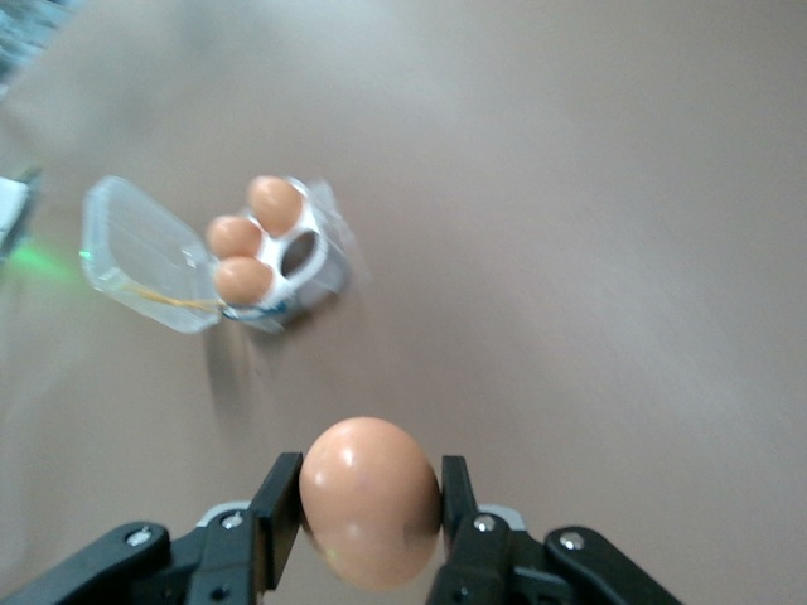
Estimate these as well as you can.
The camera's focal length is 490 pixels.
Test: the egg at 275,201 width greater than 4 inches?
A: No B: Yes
A
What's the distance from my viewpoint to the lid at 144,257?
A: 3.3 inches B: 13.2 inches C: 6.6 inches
B
